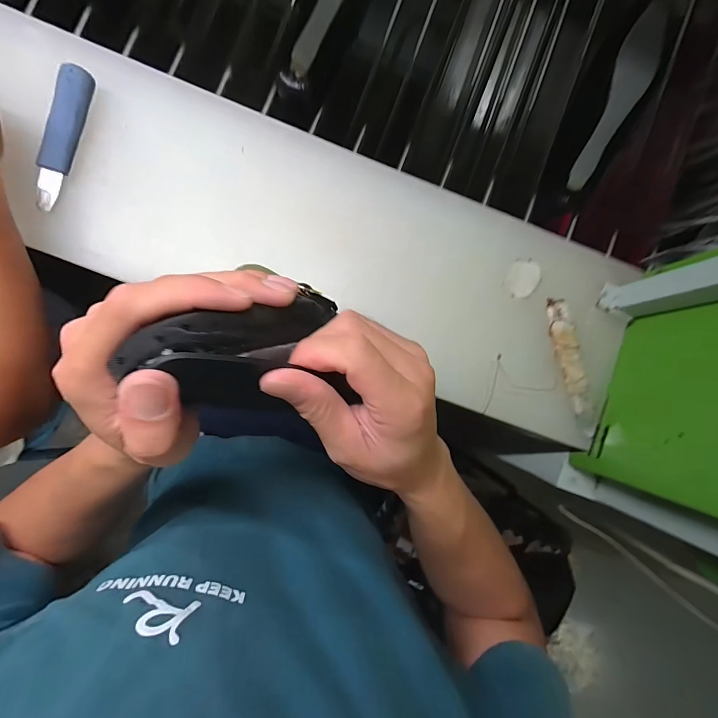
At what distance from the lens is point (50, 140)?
384 mm

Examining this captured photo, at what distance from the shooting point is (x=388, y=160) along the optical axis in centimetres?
49.6

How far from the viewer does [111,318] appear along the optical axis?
15.7 cm

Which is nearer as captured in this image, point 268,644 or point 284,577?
point 268,644

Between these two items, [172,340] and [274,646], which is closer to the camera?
[172,340]

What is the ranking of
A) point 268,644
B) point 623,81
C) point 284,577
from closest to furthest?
point 268,644
point 284,577
point 623,81

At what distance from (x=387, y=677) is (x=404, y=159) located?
0.544 m

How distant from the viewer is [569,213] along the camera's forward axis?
0.495 m

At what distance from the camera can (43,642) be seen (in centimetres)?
18.8

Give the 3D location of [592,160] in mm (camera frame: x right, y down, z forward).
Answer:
(304, -259, 470)

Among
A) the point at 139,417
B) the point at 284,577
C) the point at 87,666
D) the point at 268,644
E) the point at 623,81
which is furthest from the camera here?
the point at 623,81

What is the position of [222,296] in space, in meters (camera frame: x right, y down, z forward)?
(-0.065, -0.029, 0.171)

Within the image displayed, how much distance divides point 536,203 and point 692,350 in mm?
260

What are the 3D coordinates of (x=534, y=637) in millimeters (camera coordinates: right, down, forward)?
(161, 256, 331)

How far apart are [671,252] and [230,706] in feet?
1.935

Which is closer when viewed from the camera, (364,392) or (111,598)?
(364,392)

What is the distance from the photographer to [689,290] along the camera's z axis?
356 mm

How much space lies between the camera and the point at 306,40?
44.1 centimetres

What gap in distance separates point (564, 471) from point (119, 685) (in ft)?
1.578

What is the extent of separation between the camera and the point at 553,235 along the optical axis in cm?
50.4

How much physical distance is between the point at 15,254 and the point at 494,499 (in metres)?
0.987

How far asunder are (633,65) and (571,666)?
1.651m

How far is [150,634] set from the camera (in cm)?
19.8
